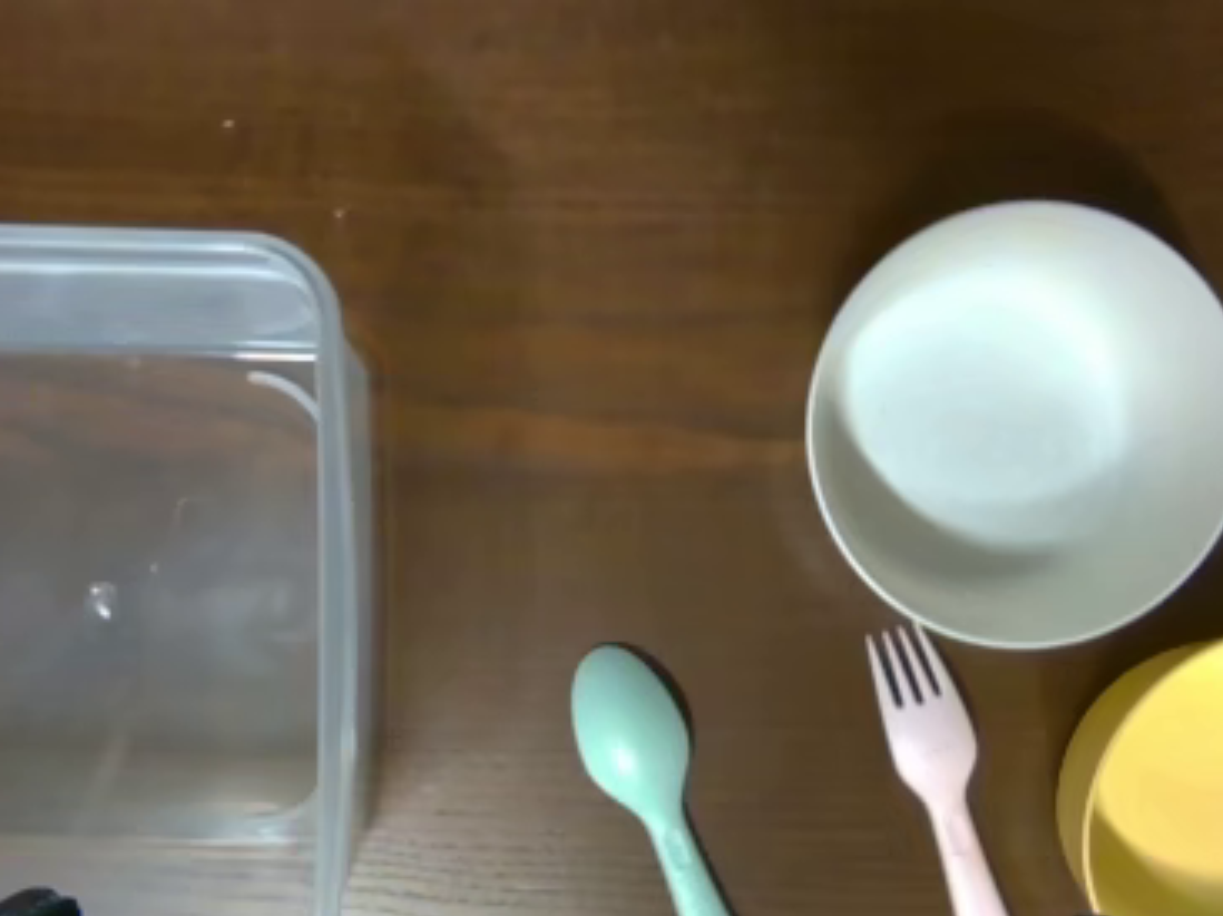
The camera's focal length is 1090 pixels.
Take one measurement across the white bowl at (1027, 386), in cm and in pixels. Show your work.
Real size ≈ 12.1 cm
Opposite edges: (1030, 202), (1030, 646)
Apparent size = 646 - 202 = 444 px
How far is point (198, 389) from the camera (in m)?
0.341
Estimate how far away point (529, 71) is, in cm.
33.3
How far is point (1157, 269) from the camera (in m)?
0.291
